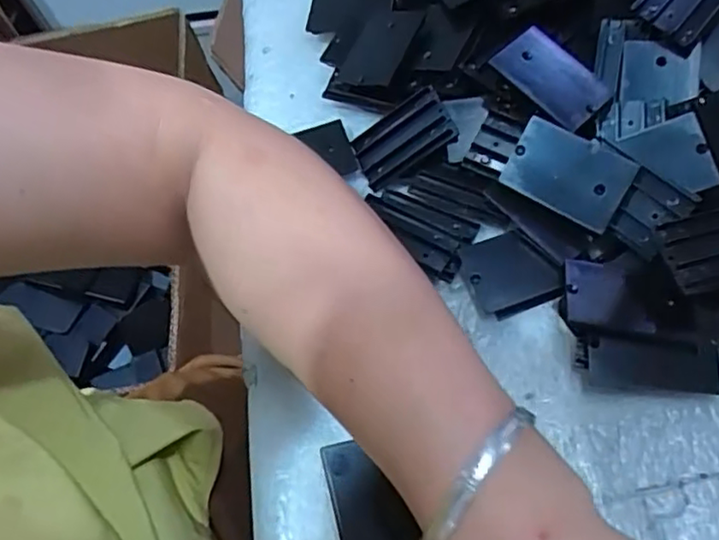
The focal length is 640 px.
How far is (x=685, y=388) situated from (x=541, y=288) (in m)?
0.074

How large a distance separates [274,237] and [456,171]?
13.2cm

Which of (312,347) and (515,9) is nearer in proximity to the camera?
(312,347)

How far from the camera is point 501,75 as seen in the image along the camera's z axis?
0.312 metres

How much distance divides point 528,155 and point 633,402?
4.79 inches

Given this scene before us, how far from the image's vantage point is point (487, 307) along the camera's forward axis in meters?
0.298

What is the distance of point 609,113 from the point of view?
0.301m

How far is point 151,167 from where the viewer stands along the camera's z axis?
0.747 ft

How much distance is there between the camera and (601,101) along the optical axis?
299 millimetres

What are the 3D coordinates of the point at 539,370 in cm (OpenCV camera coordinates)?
(8.1, 4.5, 28.5)

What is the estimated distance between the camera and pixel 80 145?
21.5 centimetres

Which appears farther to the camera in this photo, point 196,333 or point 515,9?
point 196,333

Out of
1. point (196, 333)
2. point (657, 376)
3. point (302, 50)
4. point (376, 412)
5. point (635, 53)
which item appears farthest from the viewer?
point (196, 333)

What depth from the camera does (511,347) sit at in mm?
291

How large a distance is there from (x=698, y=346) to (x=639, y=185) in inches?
2.96

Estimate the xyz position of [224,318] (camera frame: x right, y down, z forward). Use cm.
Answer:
(-15.8, 5.6, 76.9)

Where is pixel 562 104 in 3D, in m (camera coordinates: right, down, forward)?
(0.098, -0.079, 0.295)

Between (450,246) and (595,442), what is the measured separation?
110mm

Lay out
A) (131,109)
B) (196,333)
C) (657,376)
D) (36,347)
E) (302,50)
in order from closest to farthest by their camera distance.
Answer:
(131,109), (657,376), (36,347), (302,50), (196,333)

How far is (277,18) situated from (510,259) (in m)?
0.229

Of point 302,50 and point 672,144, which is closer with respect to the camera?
point 672,144

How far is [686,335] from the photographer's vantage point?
10.66 inches

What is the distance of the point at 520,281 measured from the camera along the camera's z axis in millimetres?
299
